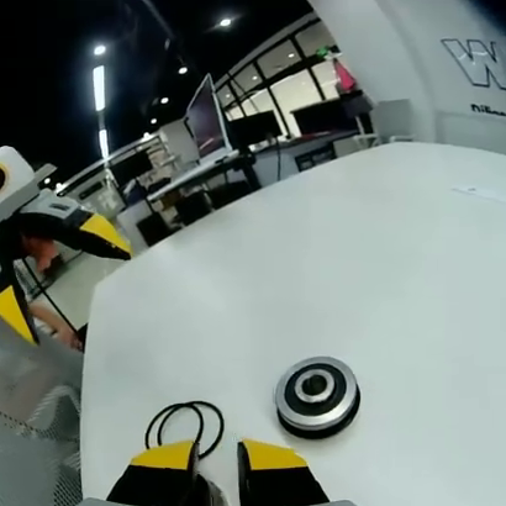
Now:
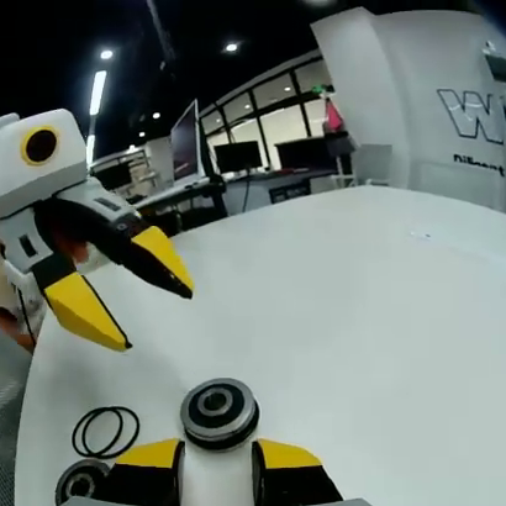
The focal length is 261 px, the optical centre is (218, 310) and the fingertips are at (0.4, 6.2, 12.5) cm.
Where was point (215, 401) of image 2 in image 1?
[314, 385]
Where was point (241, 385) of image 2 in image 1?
[340, 365]
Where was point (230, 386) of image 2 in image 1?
[329, 367]
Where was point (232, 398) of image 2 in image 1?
[333, 380]
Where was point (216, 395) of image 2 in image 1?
[315, 378]
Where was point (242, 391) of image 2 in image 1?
[343, 372]
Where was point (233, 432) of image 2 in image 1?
[335, 419]
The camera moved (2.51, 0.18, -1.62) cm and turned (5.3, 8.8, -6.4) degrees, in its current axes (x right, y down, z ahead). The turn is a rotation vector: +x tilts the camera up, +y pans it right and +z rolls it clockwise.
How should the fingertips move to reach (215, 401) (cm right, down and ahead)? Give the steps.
Match in image 1: (314, 385)
Lens distortion: too large to triangulate
Depth by eye ≈ 13.7 cm
Right of the camera ≈ -0.2 cm
Down from the camera ≈ 5.0 cm
From the fingertips = (right, down, depth) - fingertips = (-0.2, 5.0, 13.7) - (0.4, 6.2, 12.5) = (-0.6, -1.2, 1.2) cm
Would the fingertips close on that exact spot? maybe
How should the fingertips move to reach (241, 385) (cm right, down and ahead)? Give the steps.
Match in image 1: (340, 365)
Lens distortion: too large to triangulate
Depth by eye ≈ 14.4 cm
Right of the camera ≈ 1.3 cm
Down from the camera ≈ 4.3 cm
From the fingertips = (right, down, depth) - fingertips = (1.3, 4.3, 14.4) - (0.4, 6.2, 12.5) = (0.9, -1.9, 1.9) cm
Would the fingertips close on that exact spot? no
